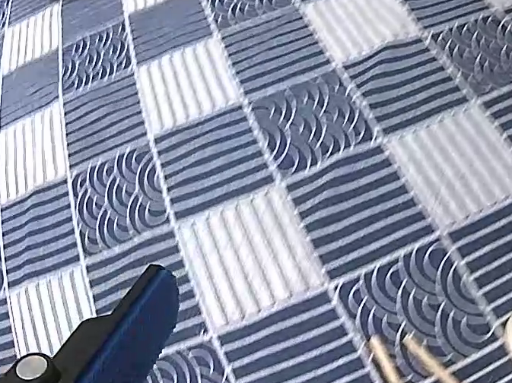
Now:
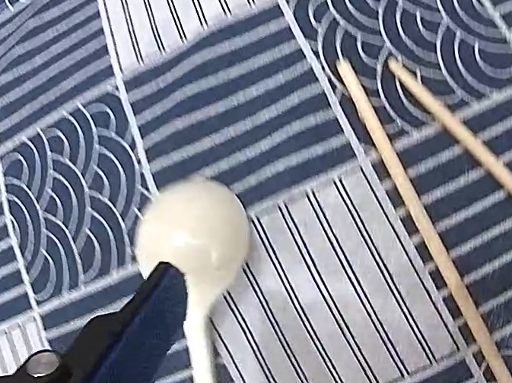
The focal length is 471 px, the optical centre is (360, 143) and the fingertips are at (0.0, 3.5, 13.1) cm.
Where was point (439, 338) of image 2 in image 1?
out of view
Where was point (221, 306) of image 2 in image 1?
out of view
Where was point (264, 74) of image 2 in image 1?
[320, 342]
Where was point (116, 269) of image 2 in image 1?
out of view
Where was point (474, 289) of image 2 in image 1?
out of view
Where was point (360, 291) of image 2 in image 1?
out of view
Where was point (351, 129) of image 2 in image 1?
[378, 380]
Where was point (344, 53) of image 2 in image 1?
[374, 328]
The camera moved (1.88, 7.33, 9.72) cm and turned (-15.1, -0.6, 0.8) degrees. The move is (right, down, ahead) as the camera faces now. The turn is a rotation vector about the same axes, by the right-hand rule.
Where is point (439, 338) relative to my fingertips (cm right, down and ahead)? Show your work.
In image 1: out of view, so can't triangulate
Depth by eye ≈ 15.7 cm
Right of the camera ≈ 2.8 cm
Down from the camera ≈ 7.0 cm
Offset = (right, down, depth) − fingertips = (2.8, 7.0, 15.7) − (0.0, 3.5, 13.1) = (2.8, 3.5, 2.6) cm
Between the fingers? no
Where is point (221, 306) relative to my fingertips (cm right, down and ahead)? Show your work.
In image 1: out of view, so can't triangulate
Depth by eye ≈ 15.8 cm
Right of the camera ≈ -5.1 cm
Down from the camera ≈ 5.9 cm
Offset = (right, down, depth) − fingertips = (-5.1, 5.9, 15.8) − (0.0, 3.5, 13.1) = (-5.1, 2.4, 2.7) cm
Between the fingers? no
